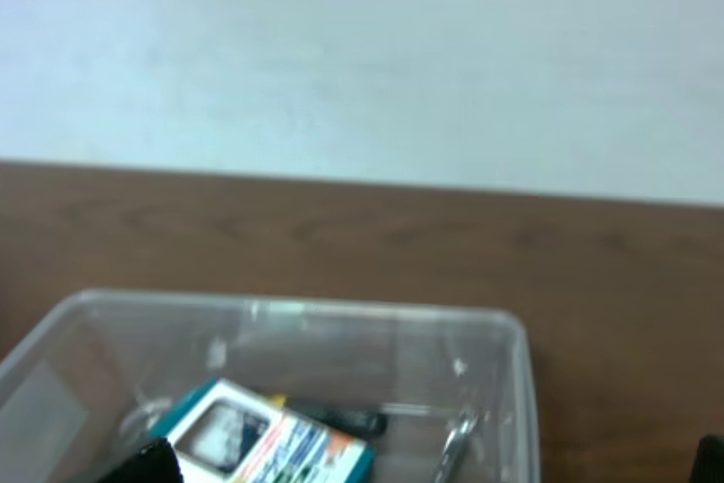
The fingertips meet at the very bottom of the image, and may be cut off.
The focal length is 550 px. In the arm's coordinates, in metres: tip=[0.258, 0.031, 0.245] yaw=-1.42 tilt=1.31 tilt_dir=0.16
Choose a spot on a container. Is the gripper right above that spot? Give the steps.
Container: pixel (123, 349)
Going straight down, the gripper lands: below the picture
Offset right in the picture ≈ -0.227 m
Offset up in the picture ≈ 0.213 m
Picture right, in the arm's axes = (cos(yaw), sin(yaw)) = (cos(-1.42), sin(-1.42)) = (0.150, -0.989)
Picture up, in the arm's axes = (-sin(yaw), cos(yaw)) = (0.989, 0.150)
Move = offset right × picture right + offset up × picture up = -0.227 × (0.150, -0.989) + 0.213 × (0.989, 0.150) = (0.177, 0.256) m
Target = tip + move = (0.258, 0.031) + (0.177, 0.256) = (0.435, 0.287) m
Distance to move = √(0.177² + 0.256²) = 0.311 m
Lined up (within 0.02 m)? 0.311 ≥ 0.02, so no
